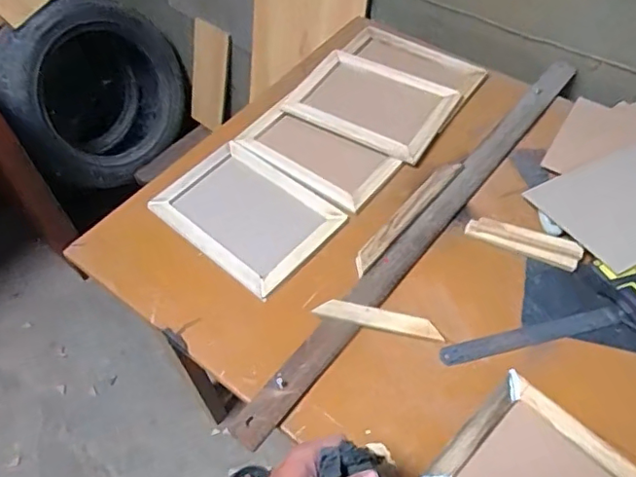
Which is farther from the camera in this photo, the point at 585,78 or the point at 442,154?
the point at 585,78

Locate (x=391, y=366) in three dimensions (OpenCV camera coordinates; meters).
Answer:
(0.104, 0.182, 0.782)

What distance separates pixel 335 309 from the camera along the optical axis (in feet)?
2.69

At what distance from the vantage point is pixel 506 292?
84.6 centimetres

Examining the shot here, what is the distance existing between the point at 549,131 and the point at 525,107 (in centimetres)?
7.1

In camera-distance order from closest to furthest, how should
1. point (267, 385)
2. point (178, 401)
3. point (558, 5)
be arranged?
point (267, 385) < point (558, 5) < point (178, 401)

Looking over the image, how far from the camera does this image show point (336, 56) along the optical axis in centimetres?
115.6

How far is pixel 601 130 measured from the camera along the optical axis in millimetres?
1013

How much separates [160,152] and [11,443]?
0.99 meters

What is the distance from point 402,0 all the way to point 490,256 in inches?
27.75

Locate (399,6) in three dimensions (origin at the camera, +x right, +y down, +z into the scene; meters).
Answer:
(0.189, -0.540, 1.279)

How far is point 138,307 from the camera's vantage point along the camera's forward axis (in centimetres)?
87.0

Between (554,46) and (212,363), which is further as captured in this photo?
(554,46)

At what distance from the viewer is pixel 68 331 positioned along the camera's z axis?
1.70 m

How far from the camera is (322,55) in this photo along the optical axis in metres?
1.22

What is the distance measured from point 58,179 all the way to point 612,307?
1639mm

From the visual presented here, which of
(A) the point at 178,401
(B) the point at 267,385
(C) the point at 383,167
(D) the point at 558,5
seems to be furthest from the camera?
(A) the point at 178,401

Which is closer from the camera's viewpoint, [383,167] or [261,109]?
[383,167]

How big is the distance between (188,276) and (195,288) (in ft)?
0.09

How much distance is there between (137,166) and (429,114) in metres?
1.16

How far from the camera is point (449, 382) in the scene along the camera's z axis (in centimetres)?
76.7

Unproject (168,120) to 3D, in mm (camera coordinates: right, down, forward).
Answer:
(-563, -445, 2071)

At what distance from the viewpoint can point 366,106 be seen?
1080mm
